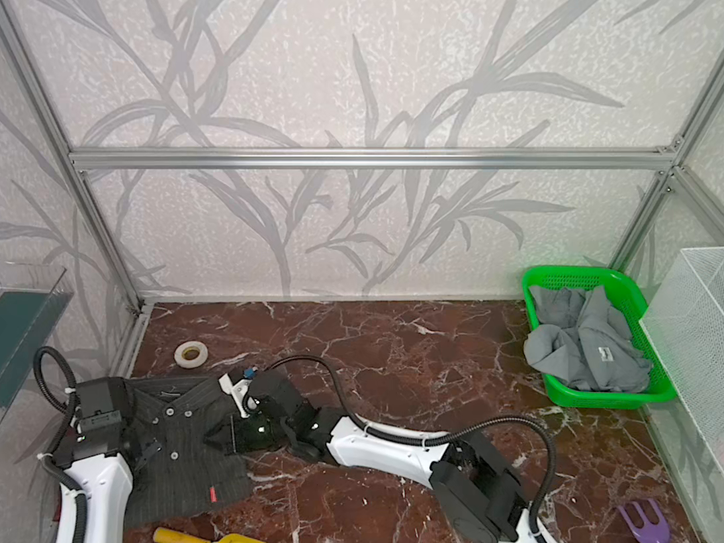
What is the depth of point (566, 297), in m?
1.191
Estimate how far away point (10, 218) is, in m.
0.840
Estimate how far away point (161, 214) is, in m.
1.093
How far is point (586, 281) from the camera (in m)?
1.199
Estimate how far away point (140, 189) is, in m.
1.047
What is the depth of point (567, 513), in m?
0.903
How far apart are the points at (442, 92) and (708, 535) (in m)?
0.968
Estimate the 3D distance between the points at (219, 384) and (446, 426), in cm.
47.2
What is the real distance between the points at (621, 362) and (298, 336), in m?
0.719
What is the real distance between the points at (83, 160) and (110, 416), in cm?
60.3
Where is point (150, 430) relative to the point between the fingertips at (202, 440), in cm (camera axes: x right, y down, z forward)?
-8.8, -2.0, -1.2
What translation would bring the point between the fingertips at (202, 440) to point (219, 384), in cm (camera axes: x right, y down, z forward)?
3.2, -10.0, -1.2
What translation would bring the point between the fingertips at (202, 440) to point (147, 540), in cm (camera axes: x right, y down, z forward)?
-9.8, 17.8, 0.1
